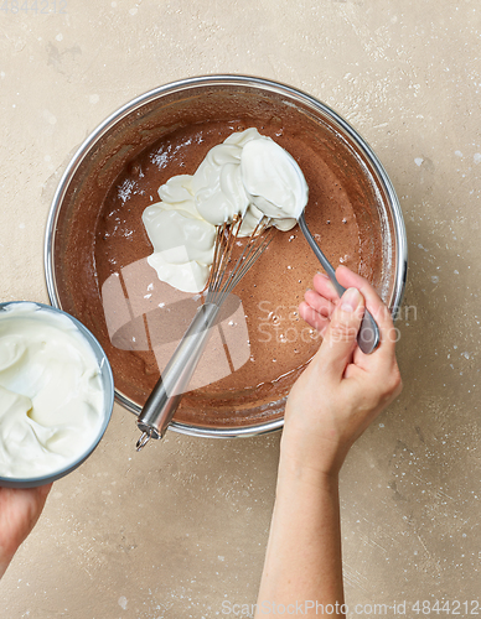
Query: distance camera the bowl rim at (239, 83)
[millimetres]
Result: 464 millimetres
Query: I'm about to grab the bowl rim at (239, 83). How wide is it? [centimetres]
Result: 25.4 centimetres
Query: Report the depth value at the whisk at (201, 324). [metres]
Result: 0.467 metres
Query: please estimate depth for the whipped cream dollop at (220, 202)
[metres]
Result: 0.486 metres
